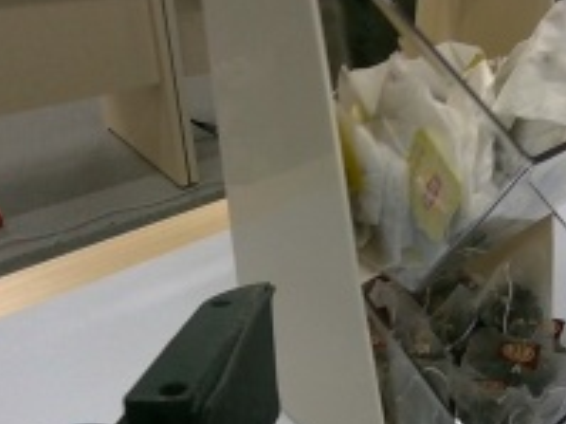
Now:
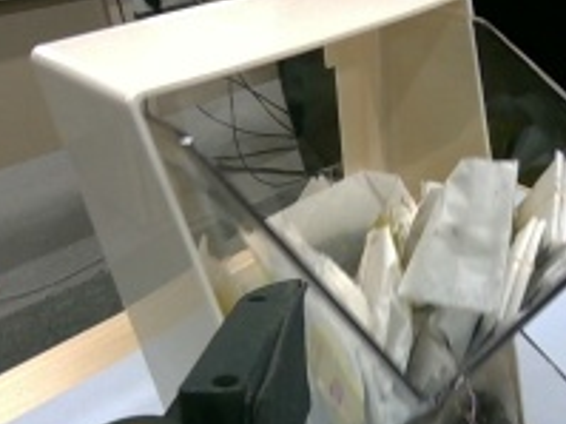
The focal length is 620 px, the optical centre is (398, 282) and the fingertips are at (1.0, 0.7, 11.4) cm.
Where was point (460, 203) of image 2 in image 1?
[553, 35]
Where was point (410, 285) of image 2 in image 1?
[504, 104]
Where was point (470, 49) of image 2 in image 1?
out of view
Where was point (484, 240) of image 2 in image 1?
out of view
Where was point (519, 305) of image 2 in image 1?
out of view
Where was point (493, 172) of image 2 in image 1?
out of view
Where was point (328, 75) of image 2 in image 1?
out of view
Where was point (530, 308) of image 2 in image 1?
out of view
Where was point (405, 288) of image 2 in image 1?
[498, 107]
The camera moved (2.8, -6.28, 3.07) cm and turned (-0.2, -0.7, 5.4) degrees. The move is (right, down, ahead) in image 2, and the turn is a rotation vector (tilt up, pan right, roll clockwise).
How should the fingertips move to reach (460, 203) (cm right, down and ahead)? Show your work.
Same point in image 1: (553, 35)
Lens distortion: small
With the camera's turn undone = (553, 35) rotated by (0.2, 0.7, -5.4) degrees = (537, 18)
Parallax in y = 18 - 203 = -185 px
Pixels from centre = 18 - 282 = -264 px
Depth = (focal length × move down - pixels from centre × move ahead) / parallax = (620 × (-6.28) - (-264) × 3.07) / (-185) = (-3893.6 - (-810.48)) / (-185) = -3083.12 / (-185) = 16.7 cm
Right of the camera = (x - centre x) × depth / focal length = (460 - 398) × 16.7 / 620 = 1.7 cm
Down from the camera = (y - centre y) × depth / focal length = (203 - 282) × 16.7 / 620 = -2.1 cm
From the fingertips = (right, down, depth) - fingertips = (1.7, -2.1, 16.7) - (1.0, 0.7, 11.4) = (0.7, -2.8, 5.3) cm
Between the fingers? no
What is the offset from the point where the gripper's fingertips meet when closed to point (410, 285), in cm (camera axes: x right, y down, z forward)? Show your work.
Same point in image 1: (504, 104)
Lens distortion: small
With the camera's turn undone = (504, 104) rotated by (0.2, 0.7, -5.4) degrees = (495, 92)
Parallax in y = 92 - 285 = -193 px
Pixels from centre = 92 - 282 = -190 px
Depth = (focal length × move down - pixels from centre × move ahead) / parallax = (620 × (-6.28) - (-190) × 3.07) / (-193) = (-3893.6 - (-583.3)) / (-193) = -3310.3 / (-193) = 17.2 cm
Right of the camera = (x - centre x) × depth / focal length = (410 - 398) × 17.2 / 620 = 0.3 cm
Down from the camera = (y - centre y) × depth / focal length = (285 - 282) × 17.2 / 620 = 0.1 cm
From the fingertips = (right, down, depth) - fingertips = (0.3, 0.1, 17.2) - (1.0, 0.7, 11.4) = (-0.7, -0.6, 5.8) cm
Between the fingers? no
